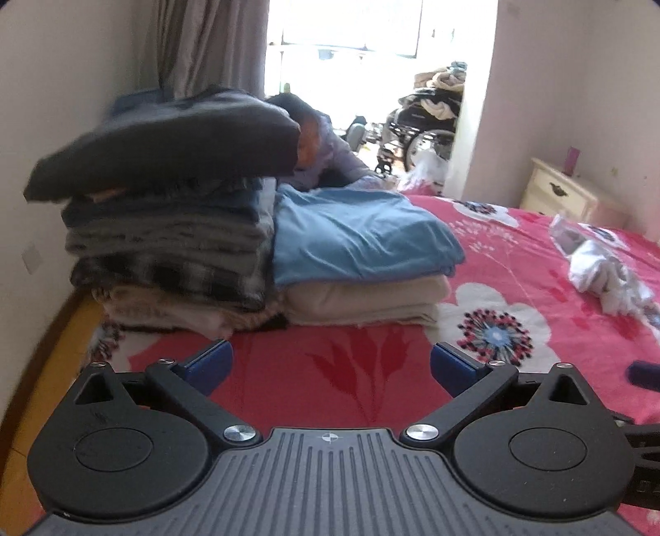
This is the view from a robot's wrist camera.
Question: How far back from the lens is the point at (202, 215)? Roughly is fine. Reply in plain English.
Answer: Close to 28 centimeters.

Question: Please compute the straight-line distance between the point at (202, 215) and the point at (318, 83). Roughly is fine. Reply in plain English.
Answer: The distance is about 293 centimeters.

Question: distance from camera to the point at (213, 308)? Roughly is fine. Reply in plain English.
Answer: Looks like 32 centimeters.

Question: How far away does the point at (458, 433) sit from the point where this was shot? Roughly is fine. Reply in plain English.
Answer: Estimated at 6 centimeters.

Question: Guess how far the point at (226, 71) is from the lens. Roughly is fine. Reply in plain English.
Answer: The depth is 115 centimeters.

